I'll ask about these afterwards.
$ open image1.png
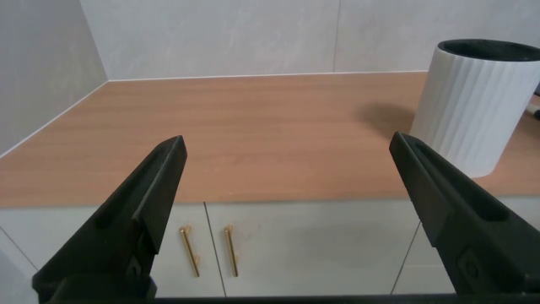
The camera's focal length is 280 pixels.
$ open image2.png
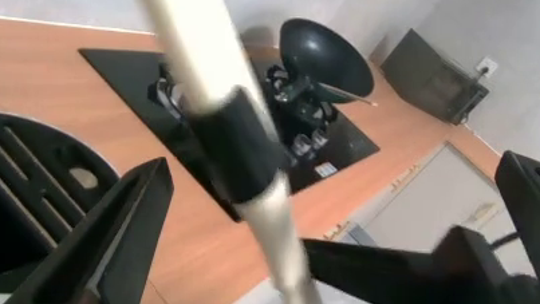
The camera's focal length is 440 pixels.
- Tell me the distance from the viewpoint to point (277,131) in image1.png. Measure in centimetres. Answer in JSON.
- {"value_cm": 62.2}
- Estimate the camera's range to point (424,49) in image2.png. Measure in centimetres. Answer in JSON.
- {"value_cm": 179.9}
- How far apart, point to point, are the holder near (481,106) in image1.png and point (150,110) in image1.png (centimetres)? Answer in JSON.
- {"value_cm": 71.6}
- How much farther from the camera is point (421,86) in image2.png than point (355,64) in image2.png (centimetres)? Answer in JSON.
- {"value_cm": 61.4}
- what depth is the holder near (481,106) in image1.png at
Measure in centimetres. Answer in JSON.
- {"value_cm": 40.7}
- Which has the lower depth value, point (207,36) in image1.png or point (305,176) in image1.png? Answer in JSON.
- {"value": "point (305,176) in image1.png"}
